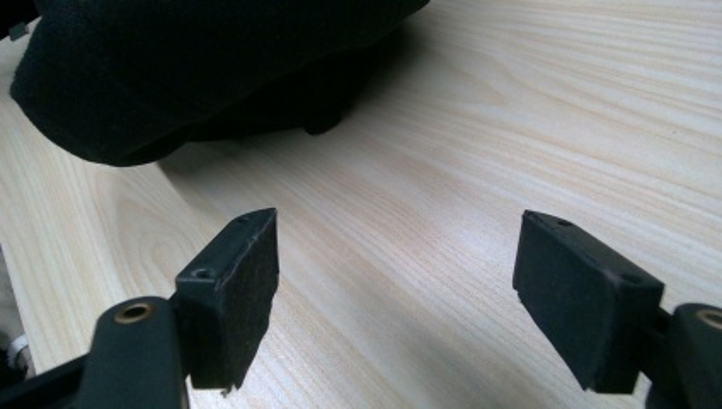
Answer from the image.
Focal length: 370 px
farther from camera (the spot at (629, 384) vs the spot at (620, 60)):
spot at (620, 60)
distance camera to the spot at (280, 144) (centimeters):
21.1
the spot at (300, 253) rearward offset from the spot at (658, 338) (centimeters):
10.4
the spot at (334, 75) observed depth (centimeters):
21.0
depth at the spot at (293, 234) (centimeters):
17.3
